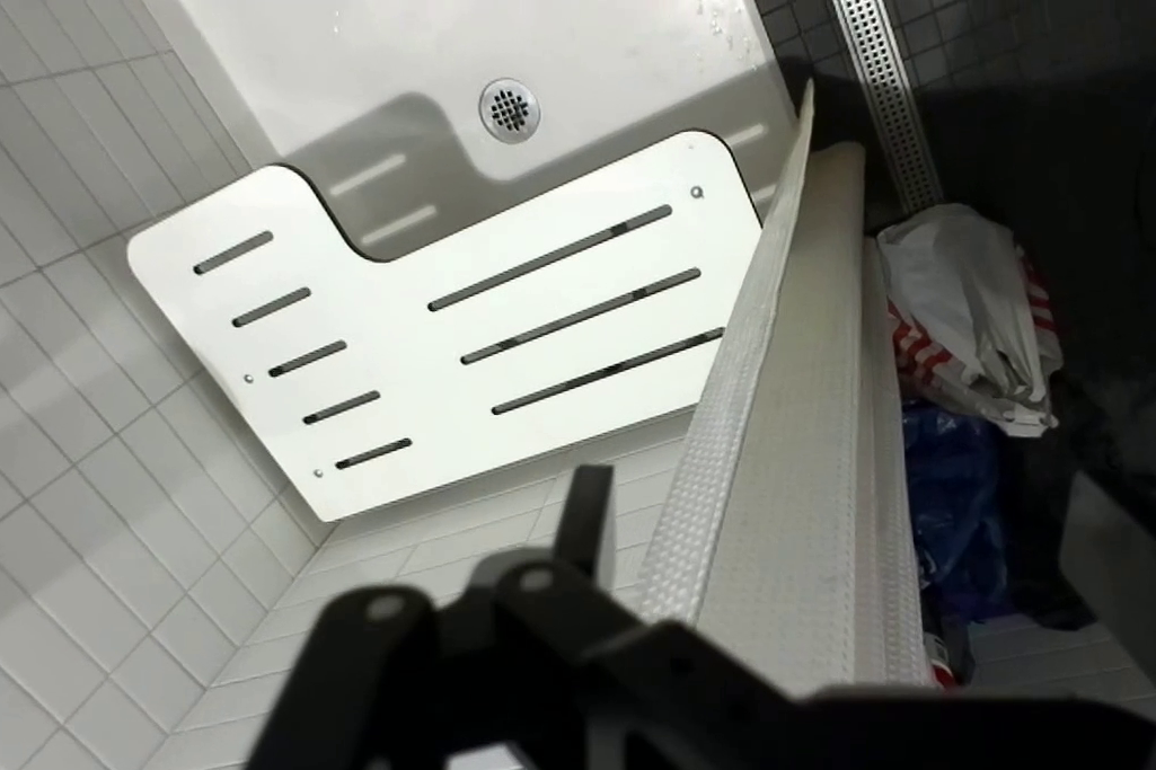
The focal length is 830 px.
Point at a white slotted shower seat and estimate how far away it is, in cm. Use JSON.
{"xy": [429, 328], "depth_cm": 121.3}
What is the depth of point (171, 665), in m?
1.17
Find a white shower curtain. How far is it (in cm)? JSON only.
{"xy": [783, 474], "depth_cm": 55.7}
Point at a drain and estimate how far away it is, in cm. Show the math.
Pixel: (509, 111)
Opposite edges: (486, 129), (531, 93)
Span in the image = √((531 − 486)² + (129 − 93)²) = 58 px
Real span ≈ 11.2 cm
Depth = focal length × real span ÷ span in the image = 830 × 11.2 ÷ 58 = 160.3 cm
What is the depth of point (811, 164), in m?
1.38
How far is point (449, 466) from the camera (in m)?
1.34
